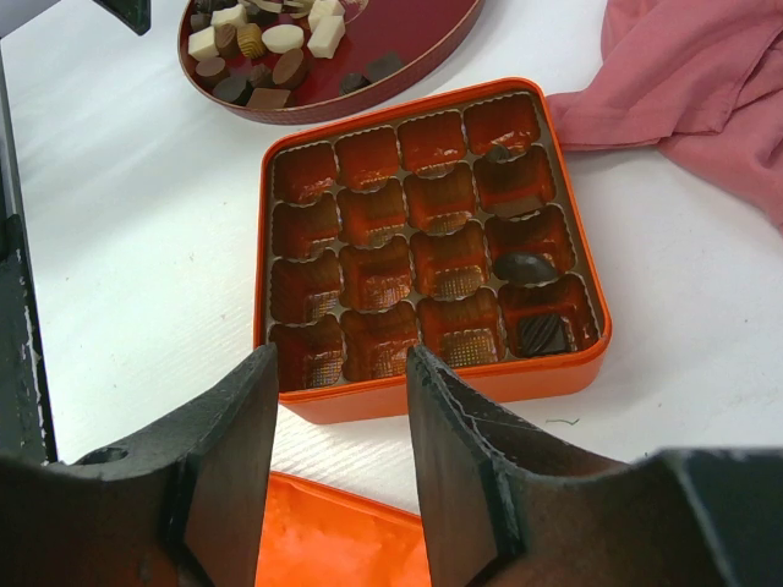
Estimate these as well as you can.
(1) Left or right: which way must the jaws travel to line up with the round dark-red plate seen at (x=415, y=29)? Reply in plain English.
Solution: Compared with the jaws, the round dark-red plate is off to the right.
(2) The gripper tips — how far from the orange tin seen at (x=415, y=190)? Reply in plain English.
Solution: The gap between the jaw tips and the orange tin seen at (x=415, y=190) is about 20.9 centimetres.
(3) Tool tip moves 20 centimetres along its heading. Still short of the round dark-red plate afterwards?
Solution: Yes.
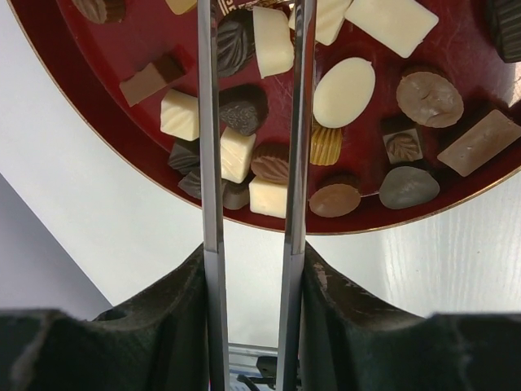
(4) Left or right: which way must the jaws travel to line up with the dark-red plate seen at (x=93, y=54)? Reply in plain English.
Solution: Compared with the jaws, the dark-red plate is off to the left.
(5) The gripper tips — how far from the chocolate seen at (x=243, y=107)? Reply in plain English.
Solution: The gap between the jaw tips and the chocolate seen at (x=243, y=107) is about 8.9 centimetres.
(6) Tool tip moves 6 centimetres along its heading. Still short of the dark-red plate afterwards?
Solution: Yes.
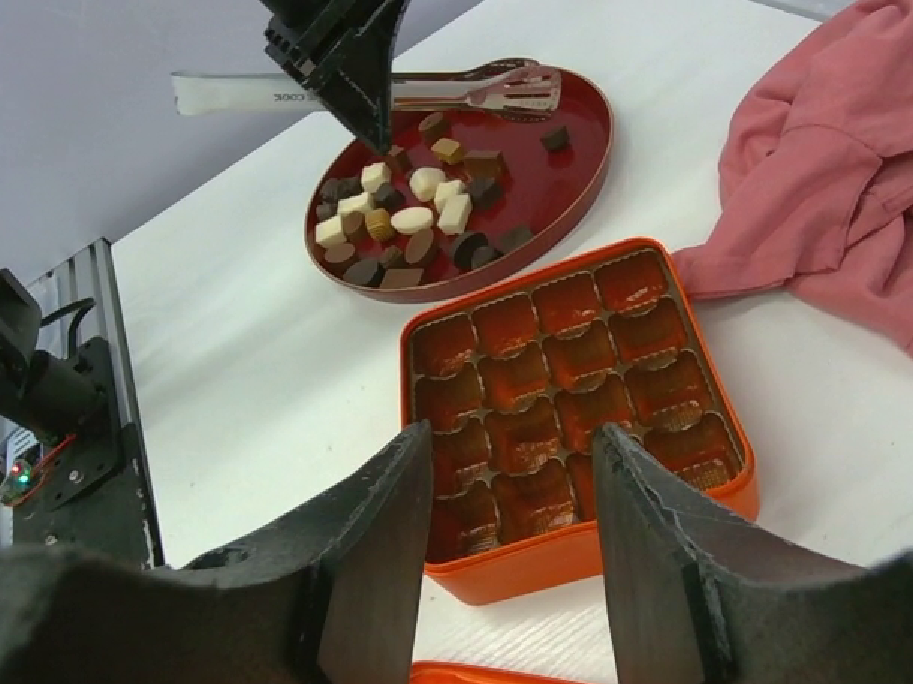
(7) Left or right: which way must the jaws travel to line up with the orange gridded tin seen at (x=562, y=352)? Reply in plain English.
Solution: Compared with the jaws, the orange gridded tin seen at (x=562, y=352) is off to the right.
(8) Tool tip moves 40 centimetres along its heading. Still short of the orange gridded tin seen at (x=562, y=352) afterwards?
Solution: No.
